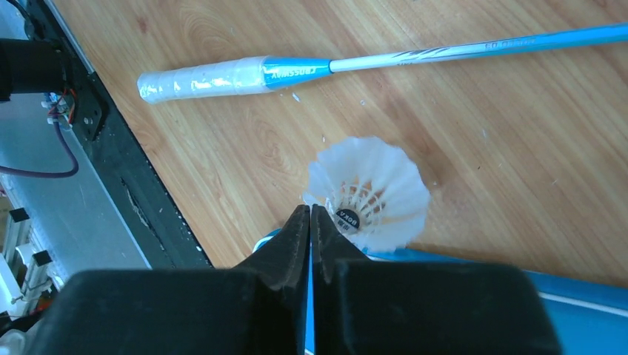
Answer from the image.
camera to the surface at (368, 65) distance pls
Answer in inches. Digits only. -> 7.1
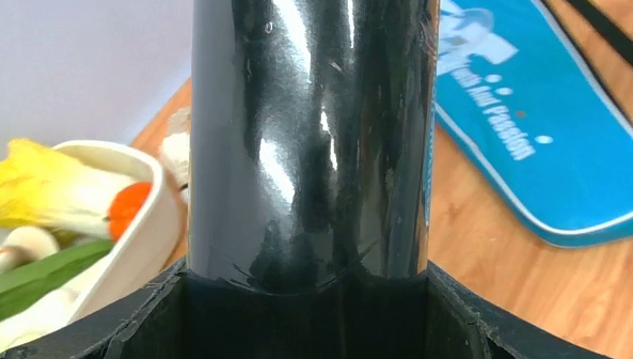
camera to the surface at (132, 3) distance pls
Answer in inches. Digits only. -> 26.9
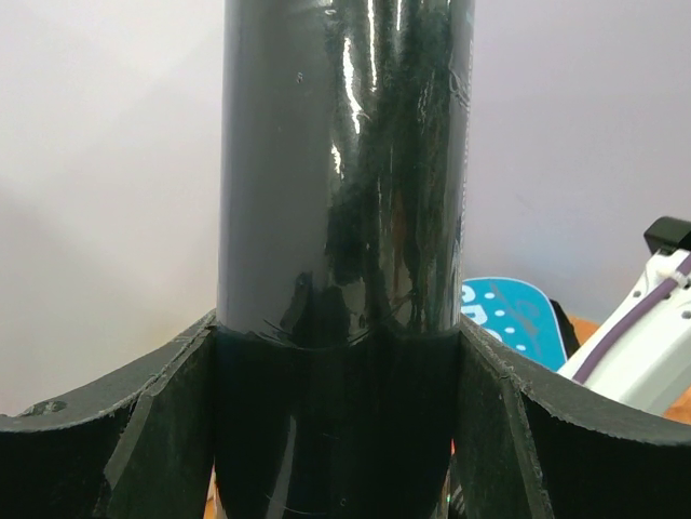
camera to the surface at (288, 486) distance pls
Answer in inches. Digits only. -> 4.0
